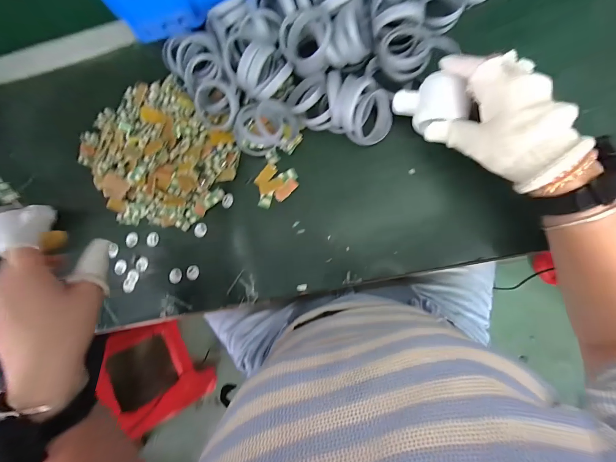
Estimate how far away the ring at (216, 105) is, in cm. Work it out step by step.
Edges: (217, 79), (217, 129)
Physical size ≈ 6.5 cm
Size in the image = 129 - 79 = 50 px
Focal length ≈ 290 px
Distance from the camera = focal length × physical size / size in the image = 290 × 6.5 / 50 = 37.7 cm
